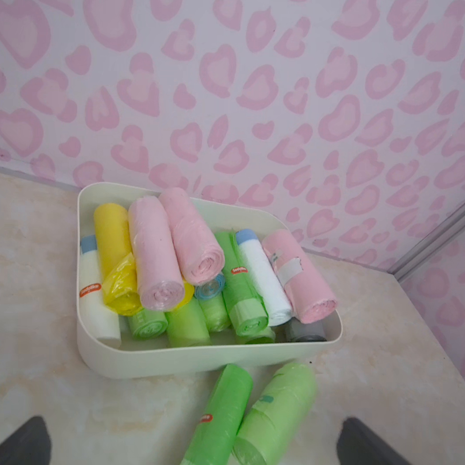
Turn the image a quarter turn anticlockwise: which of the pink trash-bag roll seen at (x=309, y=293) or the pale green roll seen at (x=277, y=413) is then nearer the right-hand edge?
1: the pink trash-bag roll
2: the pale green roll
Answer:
2: the pale green roll
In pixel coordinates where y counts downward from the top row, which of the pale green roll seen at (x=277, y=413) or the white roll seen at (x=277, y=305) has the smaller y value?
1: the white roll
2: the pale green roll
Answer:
1: the white roll
